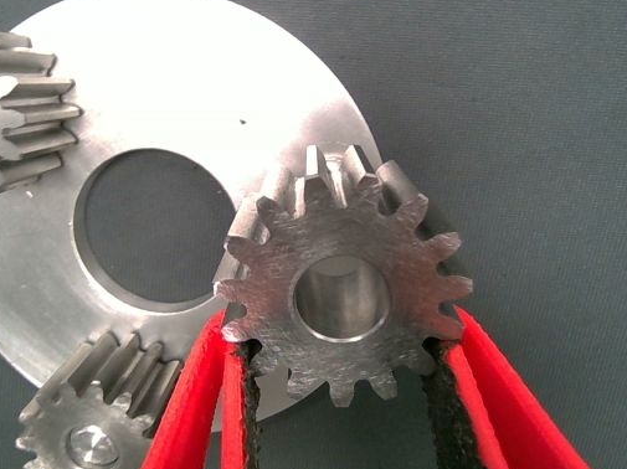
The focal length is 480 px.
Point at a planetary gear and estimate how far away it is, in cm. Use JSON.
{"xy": [329, 326], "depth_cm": 7.9}
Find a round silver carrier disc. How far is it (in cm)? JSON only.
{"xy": [183, 72], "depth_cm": 13.0}
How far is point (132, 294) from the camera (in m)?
0.154
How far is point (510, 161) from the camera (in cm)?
13.7
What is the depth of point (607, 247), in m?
0.141
